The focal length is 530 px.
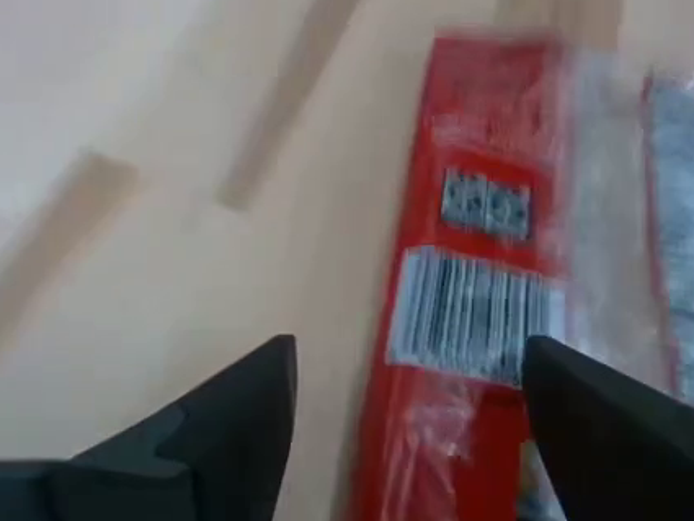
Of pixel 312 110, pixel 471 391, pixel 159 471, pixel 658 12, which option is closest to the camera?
pixel 159 471

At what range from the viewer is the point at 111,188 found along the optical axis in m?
0.140

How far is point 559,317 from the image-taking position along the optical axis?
12.1 centimetres

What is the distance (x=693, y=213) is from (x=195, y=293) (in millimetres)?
138

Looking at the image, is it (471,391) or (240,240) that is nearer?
(471,391)

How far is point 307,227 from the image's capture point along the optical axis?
14.3 cm

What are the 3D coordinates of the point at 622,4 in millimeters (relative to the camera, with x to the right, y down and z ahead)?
(112, -104, 212)

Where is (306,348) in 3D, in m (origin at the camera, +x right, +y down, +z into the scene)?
(-0.010, 0.021, 0.127)

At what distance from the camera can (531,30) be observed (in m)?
0.195

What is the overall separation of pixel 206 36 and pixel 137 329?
0.098m

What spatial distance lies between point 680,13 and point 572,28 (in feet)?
0.182

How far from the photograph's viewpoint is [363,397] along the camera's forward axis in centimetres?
12.4

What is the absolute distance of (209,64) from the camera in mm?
165

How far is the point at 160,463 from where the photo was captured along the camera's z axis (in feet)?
0.193

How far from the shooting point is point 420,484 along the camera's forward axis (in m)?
0.099

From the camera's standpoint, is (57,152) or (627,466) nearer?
(627,466)

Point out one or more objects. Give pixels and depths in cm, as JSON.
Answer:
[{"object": "packet", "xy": [487, 317], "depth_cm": 11.7}]

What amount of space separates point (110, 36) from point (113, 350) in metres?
0.101
